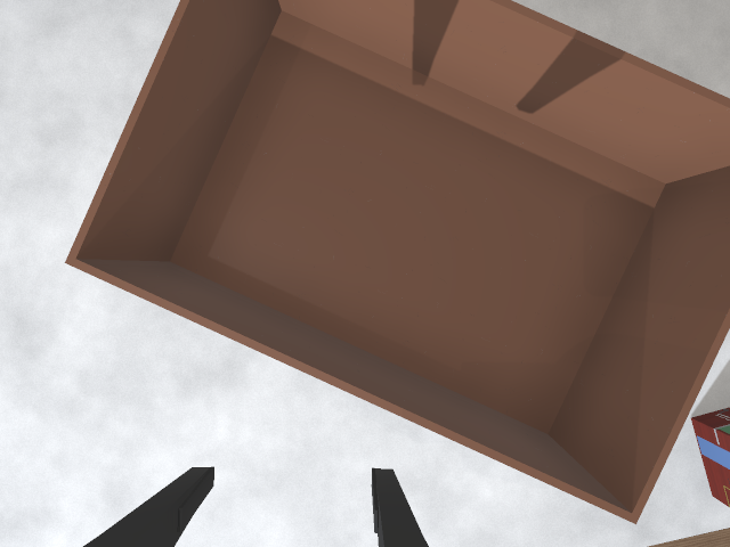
- Is it the case that the surface at column 274, row 345 is closer to the camera than the surface at column 468, row 360? Answer yes or no.
- Yes
- Please report the distance between the lens and the surface at column 106, row 359.
- 24.7 centimeters
- How much distance separates the camera from the bin near column 437, row 221?
- 24.0 centimeters
- Which one's further back, the surface at column 171, row 429 or the surface at column 244, row 39?
- The surface at column 171, row 429
